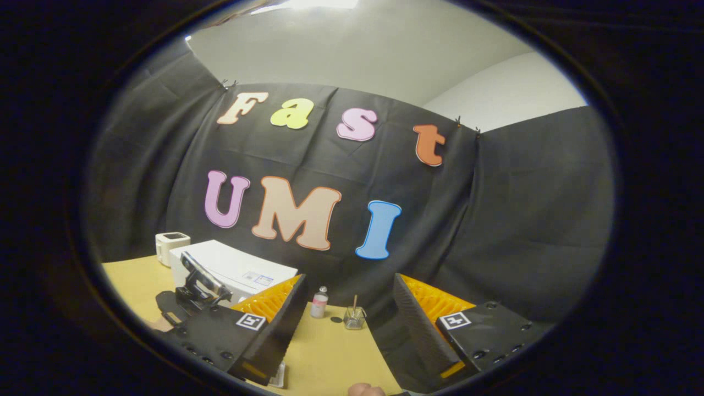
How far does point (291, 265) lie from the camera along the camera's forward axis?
0.71 meters

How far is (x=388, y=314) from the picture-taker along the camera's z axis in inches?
30.74

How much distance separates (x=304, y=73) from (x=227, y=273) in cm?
238.6

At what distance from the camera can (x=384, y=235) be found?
78.6cm

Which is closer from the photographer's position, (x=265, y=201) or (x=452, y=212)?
(x=265, y=201)

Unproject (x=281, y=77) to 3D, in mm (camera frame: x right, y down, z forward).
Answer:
(-936, -1877, 1611)

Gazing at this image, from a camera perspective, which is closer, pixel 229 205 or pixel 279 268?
pixel 279 268

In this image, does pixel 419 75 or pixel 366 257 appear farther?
pixel 419 75

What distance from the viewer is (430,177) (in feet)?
2.69

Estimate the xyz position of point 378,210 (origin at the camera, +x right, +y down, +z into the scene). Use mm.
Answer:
(116, 44, 781)

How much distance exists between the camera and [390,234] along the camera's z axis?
79.3 centimetres

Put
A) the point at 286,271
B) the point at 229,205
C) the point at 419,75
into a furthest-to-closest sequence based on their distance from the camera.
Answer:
the point at 419,75 > the point at 229,205 > the point at 286,271

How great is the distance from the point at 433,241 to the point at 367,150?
0.61 m

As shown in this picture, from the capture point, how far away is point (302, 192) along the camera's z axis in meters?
0.74

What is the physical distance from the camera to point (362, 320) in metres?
0.59

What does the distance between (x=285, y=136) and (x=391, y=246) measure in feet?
2.59

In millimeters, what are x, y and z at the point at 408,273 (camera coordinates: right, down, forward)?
(288, 415, 800)

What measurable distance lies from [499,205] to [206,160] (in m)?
1.49

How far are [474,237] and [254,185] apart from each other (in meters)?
1.06

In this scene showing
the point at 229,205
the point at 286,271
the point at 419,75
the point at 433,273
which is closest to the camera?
the point at 286,271

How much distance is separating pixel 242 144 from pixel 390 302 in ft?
3.98

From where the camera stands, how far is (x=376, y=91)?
1.80 metres

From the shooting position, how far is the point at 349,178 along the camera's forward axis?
77.0 cm
